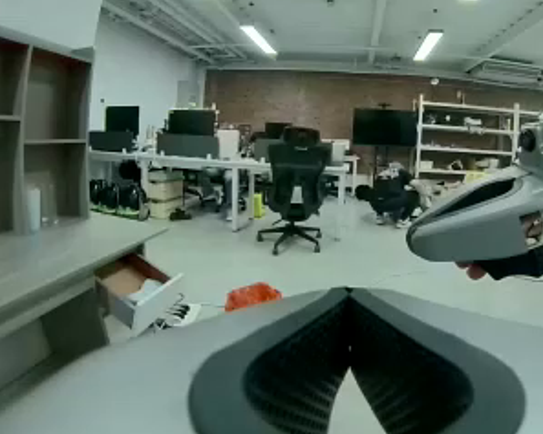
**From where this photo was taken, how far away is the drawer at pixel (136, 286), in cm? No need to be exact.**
It's 87 centimeters away.

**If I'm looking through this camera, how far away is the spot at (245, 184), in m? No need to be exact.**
About 3.58 meters.

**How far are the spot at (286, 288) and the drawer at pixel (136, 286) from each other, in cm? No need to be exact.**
About 128 centimeters apart.

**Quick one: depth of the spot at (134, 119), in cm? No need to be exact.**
I'd say 343 centimeters.

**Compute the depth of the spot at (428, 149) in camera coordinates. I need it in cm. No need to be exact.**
Its depth is about 430 centimeters.

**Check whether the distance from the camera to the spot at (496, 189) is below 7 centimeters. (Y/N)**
N

